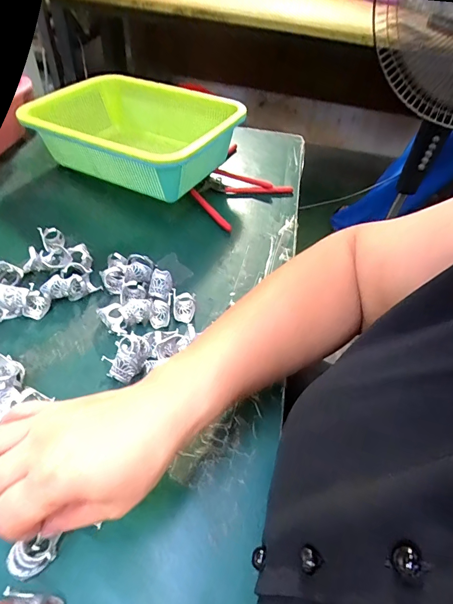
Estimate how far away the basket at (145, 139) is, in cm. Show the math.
Endpoints: (17, 108), (227, 157)
True size: about 29.9 cm
Size in the image = sqrt((227 - 17)^2 + (157 - 108)^2) = 216 px
Focal length: about 370 px
Depth = focal length * true size / size in the image = 370 * 29.9 / 216 = 51.2 cm
